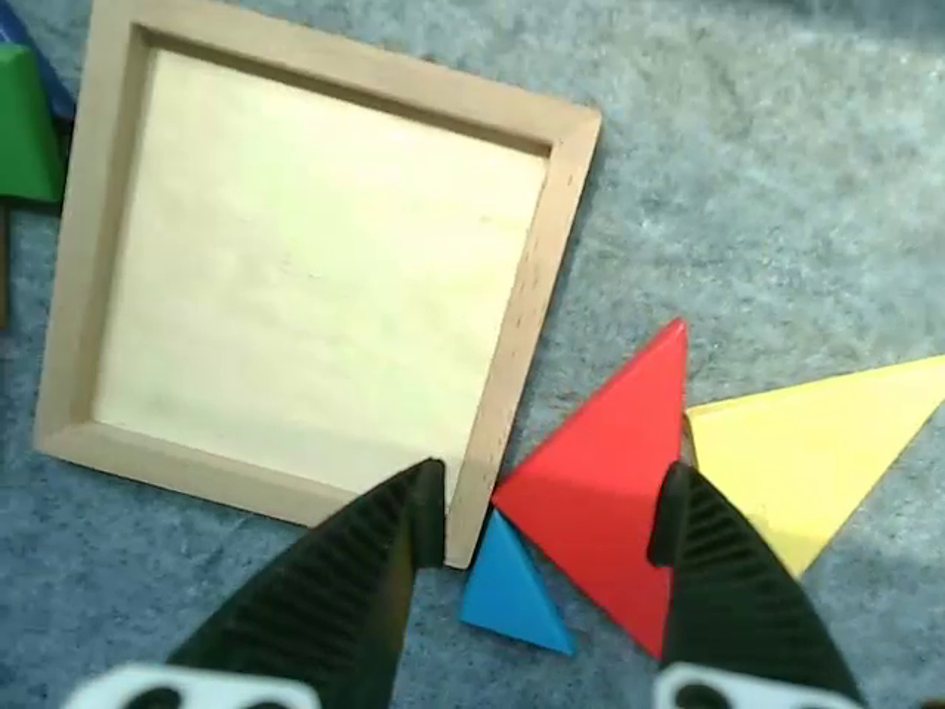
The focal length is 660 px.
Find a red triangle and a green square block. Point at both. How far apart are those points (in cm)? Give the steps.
Red triangle: at (582, 495), depth: about 17.1 cm
Green square block: at (31, 158), depth: about 15.8 cm
Offset in the image plane: about 15.6 cm
Depth offset = 17.1 - 15.8 = 1.3 cm
Distance = sqrt(offset in the image plane^2 + depth offset^2) = sqrt(15.6^2 + 1.3^2) = 15.7 cm
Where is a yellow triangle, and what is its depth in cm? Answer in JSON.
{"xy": [795, 454], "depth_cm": 16.9}
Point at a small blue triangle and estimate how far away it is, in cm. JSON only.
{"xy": [507, 601], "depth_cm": 17.9}
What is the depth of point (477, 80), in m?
0.154
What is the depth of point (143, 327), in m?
0.174
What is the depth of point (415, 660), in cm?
19.3
